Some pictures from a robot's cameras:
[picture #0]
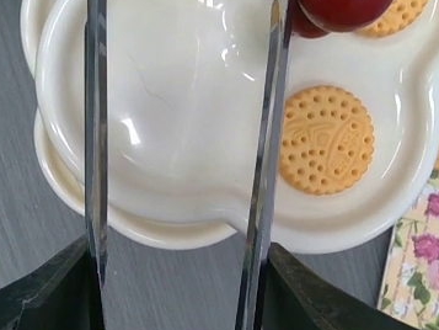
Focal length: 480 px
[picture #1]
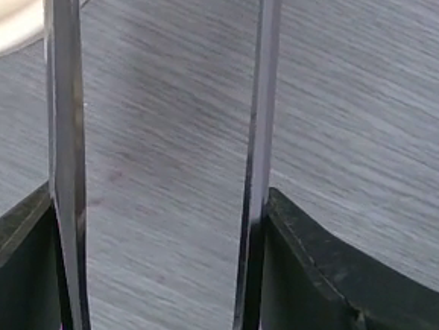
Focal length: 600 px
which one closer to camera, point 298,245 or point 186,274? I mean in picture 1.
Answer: Point 298,245.
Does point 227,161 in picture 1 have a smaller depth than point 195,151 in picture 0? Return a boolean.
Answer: False
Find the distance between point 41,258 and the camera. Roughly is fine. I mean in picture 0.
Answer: 42 cm.
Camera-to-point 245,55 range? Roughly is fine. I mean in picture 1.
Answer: 25 cm.
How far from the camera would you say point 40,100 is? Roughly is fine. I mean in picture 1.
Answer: 25 cm.
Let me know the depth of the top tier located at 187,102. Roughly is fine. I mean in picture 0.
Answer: 21 cm.
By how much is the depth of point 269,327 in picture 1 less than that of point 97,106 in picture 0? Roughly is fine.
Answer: 7 cm.
